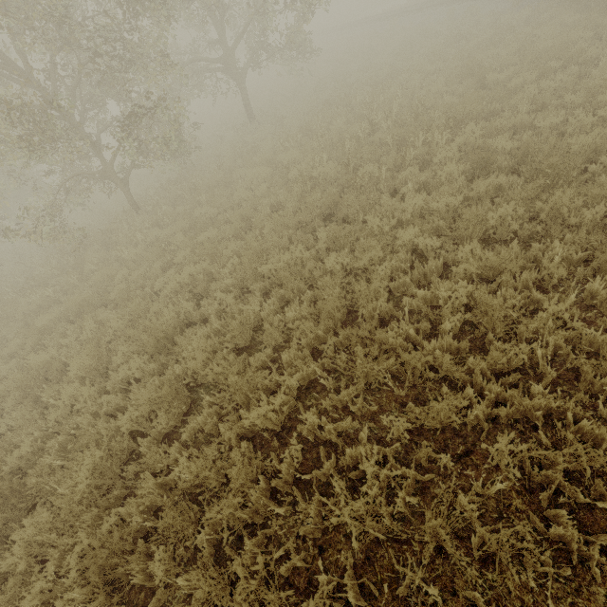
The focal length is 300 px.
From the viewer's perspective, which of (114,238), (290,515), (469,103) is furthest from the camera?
(114,238)

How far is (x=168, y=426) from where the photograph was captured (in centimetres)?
461

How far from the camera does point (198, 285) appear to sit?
22.9ft

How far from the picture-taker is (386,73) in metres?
13.7

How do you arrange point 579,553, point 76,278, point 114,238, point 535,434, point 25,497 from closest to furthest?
point 579,553 < point 535,434 < point 25,497 < point 76,278 < point 114,238

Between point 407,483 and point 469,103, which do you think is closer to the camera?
point 407,483

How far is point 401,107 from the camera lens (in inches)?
414

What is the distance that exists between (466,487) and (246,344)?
3.82 metres

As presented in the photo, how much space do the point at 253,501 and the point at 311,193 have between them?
22.6ft

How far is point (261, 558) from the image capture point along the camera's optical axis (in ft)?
9.52

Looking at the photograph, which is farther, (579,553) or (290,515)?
(290,515)

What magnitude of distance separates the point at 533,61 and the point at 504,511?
1253 cm

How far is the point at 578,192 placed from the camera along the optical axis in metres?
4.77

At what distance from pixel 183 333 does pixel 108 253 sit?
22.2ft

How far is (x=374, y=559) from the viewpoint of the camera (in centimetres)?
297

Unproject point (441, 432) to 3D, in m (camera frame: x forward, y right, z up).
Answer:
(3.52, 1.60, -1.50)

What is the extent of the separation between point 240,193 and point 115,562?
30.3ft

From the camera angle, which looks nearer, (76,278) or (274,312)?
(274,312)

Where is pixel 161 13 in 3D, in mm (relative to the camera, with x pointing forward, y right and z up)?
(9078, -4241, 8667)

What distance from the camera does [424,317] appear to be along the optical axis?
15.4 ft

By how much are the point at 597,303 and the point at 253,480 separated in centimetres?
480

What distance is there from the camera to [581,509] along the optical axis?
8.89 ft

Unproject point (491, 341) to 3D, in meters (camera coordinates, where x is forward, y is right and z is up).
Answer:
(3.93, 2.44, -0.50)
